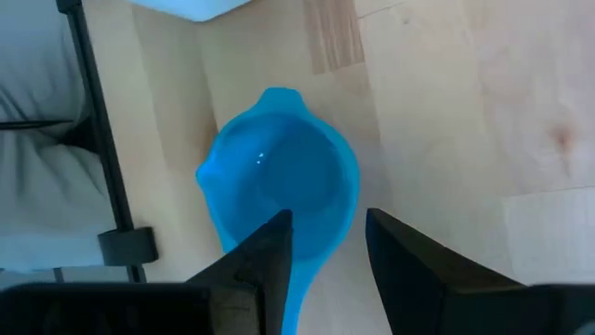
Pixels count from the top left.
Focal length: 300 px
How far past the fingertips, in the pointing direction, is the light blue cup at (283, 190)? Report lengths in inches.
2.6 inches
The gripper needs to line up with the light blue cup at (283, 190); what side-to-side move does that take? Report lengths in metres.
left 0.020 metres
